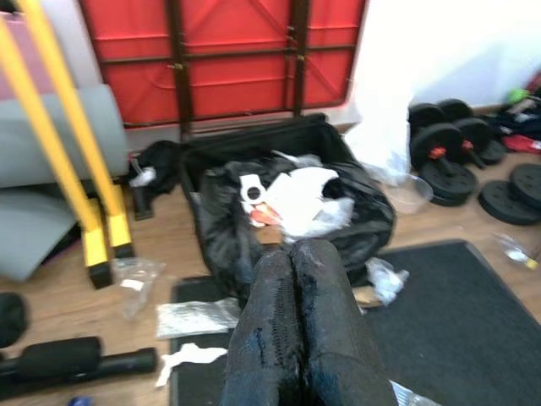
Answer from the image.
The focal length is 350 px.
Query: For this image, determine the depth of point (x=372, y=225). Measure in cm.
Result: roughly 86.8 cm
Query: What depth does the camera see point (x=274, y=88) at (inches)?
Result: roughly 47.6 in
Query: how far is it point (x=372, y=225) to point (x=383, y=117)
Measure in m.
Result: roughly 0.566 m
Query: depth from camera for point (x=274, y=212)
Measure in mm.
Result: roughly 944 mm
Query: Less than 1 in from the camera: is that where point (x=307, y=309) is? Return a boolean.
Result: false
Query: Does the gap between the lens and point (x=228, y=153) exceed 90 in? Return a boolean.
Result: false
